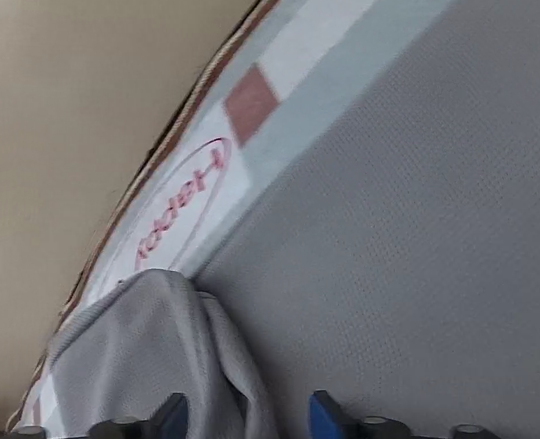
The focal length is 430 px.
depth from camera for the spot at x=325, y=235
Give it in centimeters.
About 22 cm
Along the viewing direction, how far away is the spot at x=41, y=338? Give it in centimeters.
About 60 cm
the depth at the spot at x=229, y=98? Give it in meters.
About 0.35 m
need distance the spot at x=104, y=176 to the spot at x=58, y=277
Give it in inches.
About 7 in
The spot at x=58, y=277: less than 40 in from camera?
Yes
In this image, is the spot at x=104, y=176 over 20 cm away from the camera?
Yes
